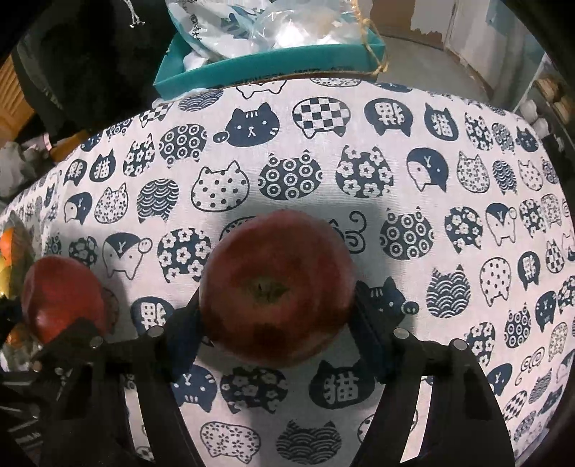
deeper of point (x=98, y=154) and point (x=177, y=315):
point (x=98, y=154)
point (x=197, y=397) farther than point (x=276, y=333) by:
30mm
point (x=262, y=363) depth estimate:
82mm
